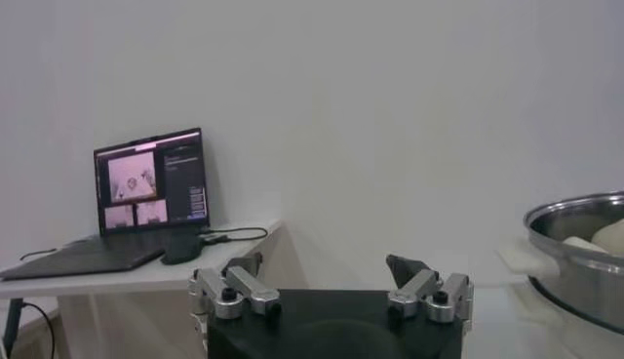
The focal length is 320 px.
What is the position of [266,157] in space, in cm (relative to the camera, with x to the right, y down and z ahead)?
(-11.2, -6.7, 79.7)

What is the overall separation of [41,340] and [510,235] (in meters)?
1.377

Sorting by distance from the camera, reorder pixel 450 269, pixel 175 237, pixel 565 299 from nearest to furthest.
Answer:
pixel 565 299 → pixel 175 237 → pixel 450 269

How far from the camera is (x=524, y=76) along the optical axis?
636 mm

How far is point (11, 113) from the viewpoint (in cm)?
102.6

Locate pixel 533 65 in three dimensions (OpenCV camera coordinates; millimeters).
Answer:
(439, -235, 630)

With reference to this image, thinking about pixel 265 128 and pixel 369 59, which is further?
pixel 265 128

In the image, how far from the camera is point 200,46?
2.716 ft

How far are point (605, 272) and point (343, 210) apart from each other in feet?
1.663

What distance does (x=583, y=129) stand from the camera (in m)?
0.614

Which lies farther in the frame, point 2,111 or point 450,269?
point 2,111

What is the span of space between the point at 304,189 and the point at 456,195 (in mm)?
339

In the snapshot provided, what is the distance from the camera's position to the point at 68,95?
95.8 cm

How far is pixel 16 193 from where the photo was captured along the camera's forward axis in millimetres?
1044

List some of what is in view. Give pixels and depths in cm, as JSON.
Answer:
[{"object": "laptop", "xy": [151, 179], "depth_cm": 85.1}]

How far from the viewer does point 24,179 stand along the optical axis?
1.029 m

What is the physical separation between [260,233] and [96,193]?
626 mm

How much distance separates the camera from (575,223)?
445mm
